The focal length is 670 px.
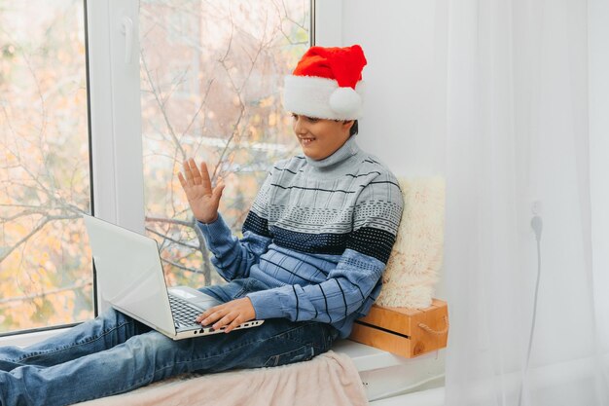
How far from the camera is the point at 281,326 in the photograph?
1.50 meters

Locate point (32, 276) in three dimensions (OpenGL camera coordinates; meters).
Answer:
(-0.70, -0.19, -1.75)

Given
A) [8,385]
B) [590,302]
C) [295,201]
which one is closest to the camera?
[8,385]

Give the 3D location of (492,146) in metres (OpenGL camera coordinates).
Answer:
(0.39, 0.12, -1.38)

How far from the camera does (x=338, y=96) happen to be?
1.62 meters

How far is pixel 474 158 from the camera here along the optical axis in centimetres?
136

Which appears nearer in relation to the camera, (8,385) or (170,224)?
(8,385)

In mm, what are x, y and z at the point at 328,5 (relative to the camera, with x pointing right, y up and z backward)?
(74, 614, -2094)

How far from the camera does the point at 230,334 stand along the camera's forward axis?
56.9 inches

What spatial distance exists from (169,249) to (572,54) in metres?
1.16

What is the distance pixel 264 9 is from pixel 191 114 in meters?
0.39

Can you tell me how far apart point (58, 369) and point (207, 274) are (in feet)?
2.38

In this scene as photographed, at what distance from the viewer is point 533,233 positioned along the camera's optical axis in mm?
1422

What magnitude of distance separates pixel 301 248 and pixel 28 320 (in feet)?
2.41

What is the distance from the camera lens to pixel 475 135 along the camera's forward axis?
53.5 inches

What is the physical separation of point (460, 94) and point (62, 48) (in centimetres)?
102

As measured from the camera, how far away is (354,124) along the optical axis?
1.75 m

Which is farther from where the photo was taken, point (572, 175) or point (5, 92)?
point (5, 92)

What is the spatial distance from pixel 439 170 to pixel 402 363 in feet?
1.60

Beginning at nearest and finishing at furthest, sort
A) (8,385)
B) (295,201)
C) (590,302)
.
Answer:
1. (8,385)
2. (590,302)
3. (295,201)

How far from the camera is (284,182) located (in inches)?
71.1

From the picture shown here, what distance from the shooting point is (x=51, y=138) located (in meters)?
1.74
